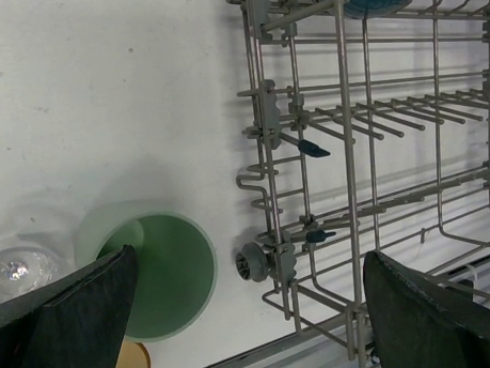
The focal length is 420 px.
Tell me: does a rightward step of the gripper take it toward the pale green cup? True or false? false
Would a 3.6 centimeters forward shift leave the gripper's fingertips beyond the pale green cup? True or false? false
